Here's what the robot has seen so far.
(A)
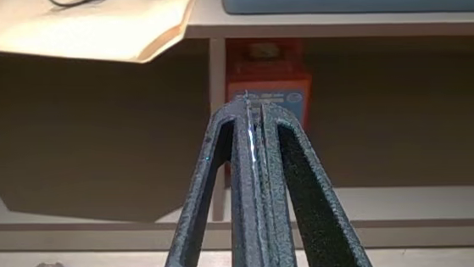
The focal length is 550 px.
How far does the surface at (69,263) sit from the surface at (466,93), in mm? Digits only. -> 843
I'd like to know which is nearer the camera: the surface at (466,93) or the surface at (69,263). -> surface at (69,263)
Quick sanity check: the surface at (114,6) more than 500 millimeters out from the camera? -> yes
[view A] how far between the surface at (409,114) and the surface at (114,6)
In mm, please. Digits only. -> 650
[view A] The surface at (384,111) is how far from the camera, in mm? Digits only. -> 1105
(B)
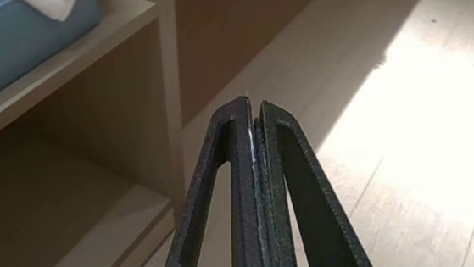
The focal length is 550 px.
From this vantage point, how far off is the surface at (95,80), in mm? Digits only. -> 824
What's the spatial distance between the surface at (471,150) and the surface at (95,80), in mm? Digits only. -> 749
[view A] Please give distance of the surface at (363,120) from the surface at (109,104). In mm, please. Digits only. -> 499
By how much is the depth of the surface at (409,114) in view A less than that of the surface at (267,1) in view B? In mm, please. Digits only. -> 444
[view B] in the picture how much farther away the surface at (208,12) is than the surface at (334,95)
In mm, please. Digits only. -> 257
